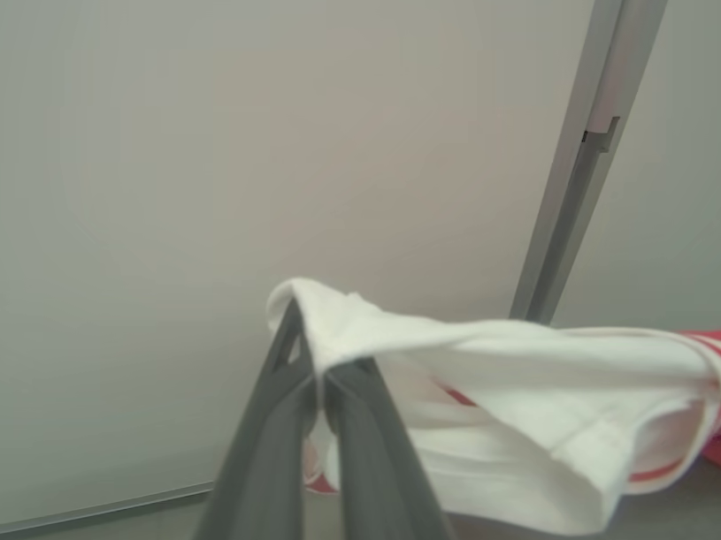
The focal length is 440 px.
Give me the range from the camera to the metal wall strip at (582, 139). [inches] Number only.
15.8
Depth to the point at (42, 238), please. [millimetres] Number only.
308
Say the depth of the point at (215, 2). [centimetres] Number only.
25.2
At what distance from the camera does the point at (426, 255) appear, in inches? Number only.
16.6
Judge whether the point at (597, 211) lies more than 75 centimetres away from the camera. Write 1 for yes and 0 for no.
0
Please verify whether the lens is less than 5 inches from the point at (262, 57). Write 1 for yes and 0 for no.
0
